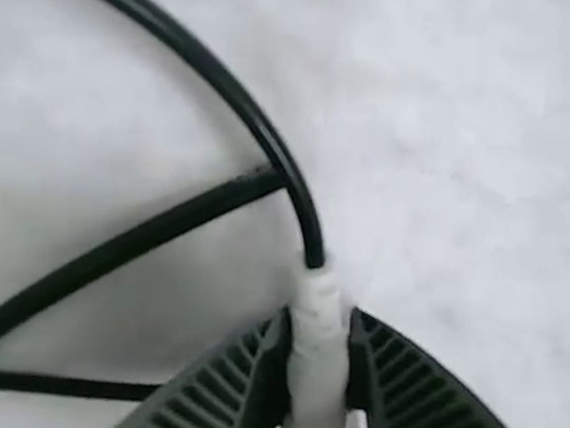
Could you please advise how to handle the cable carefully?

Avoid bending it sharply or yanking it

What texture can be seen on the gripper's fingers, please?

Rows of raised ridges

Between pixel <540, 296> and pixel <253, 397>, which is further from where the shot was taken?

Pixel <540, 296>.

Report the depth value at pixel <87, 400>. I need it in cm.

Approx. 13.7 cm.

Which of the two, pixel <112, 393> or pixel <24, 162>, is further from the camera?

Pixel <112, 393>.

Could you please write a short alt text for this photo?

A gripper with dark ribbed fingers holds a white piece attached to a black cable over a pale surface.

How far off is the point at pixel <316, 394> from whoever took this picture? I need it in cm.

Approx. 11.8 cm.

